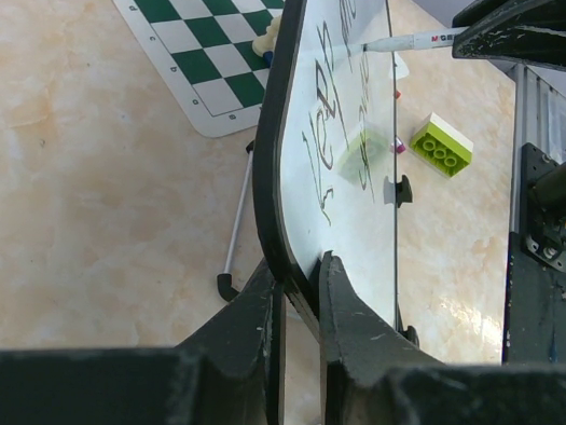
Prompt: Horizontally in the photo, is the path from the white marker at (440, 38) to the board at (196, 27) to the right or to the left?
Response: left

Prompt: The whiteboard at (322, 176) is fixed in place; which horizontal direction should the board at (196, 27) be shifted to reach it?
Response: right

Prompt: To head to the whiteboard at (322, 176), should the board at (196, 27) move down or up in the image?
Response: down

Prompt: compared to the whiteboard at (322, 176), is the board at (196, 27) closer to or farther from the camera?
Response: farther

Prompt: Should the whiteboard at (322, 176) go down or up in the frame in order to reach the white marker at (440, 38)?
Response: up

